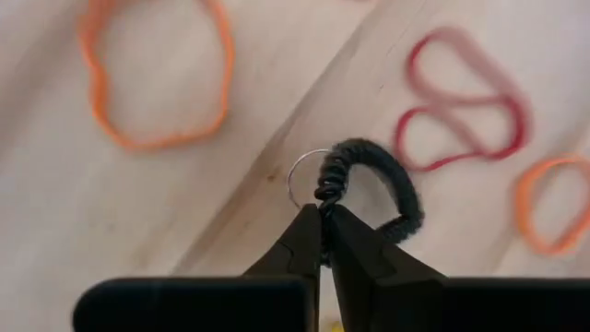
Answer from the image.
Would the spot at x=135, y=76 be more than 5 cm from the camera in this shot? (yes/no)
Yes.
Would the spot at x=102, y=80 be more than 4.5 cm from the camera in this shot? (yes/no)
Yes.
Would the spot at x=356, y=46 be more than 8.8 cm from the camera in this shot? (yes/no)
Yes.
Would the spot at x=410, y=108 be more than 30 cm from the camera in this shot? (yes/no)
No.
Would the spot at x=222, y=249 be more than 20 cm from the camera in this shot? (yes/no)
No.
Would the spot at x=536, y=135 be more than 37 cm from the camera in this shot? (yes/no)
No.
